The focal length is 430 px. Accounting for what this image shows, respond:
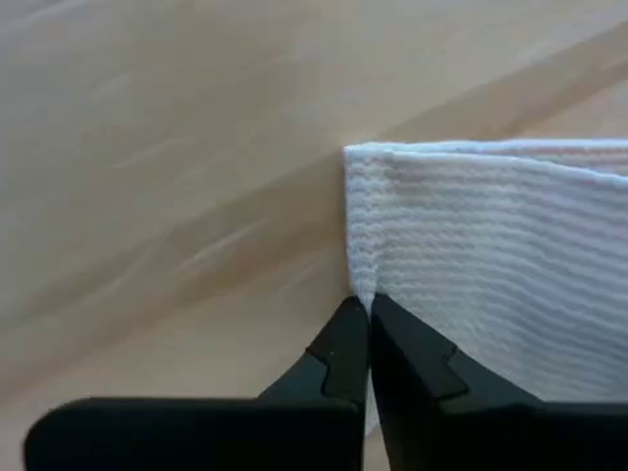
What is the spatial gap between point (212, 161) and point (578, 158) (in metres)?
0.09

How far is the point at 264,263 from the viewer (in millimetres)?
99

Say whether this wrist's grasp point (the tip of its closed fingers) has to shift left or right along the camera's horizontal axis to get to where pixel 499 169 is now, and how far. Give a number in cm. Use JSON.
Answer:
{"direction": "right", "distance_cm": 3.2}

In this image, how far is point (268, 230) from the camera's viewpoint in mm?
96

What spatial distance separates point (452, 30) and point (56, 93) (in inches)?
3.09

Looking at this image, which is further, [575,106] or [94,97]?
[575,106]

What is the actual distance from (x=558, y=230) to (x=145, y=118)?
0.10 meters

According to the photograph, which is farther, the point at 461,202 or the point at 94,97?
the point at 461,202

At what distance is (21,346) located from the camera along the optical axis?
9.4cm

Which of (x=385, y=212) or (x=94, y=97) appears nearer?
(x=94, y=97)

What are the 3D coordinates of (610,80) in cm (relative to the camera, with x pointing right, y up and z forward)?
(7.2, 3.8, 10.0)

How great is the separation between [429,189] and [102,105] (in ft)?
0.23

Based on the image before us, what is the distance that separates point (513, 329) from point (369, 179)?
0.203 feet

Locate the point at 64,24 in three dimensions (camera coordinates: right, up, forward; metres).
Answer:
(-0.044, 0.037, 0.075)

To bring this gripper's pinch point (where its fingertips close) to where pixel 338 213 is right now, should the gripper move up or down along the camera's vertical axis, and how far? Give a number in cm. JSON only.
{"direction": "up", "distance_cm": 2.5}

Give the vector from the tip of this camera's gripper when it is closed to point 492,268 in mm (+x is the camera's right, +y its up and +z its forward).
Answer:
(34, 11, 1)

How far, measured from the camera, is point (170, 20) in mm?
78

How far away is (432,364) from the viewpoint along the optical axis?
0.07 meters

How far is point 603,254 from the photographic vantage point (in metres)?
0.11

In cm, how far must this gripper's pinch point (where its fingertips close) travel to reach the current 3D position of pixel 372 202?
3.0

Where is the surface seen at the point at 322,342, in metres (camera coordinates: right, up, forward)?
(0.002, -0.019, 0.076)

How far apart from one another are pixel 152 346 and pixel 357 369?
0.06 m

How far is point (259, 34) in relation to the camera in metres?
0.08

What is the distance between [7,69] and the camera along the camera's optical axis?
0.248 feet

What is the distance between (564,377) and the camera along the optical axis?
124 mm
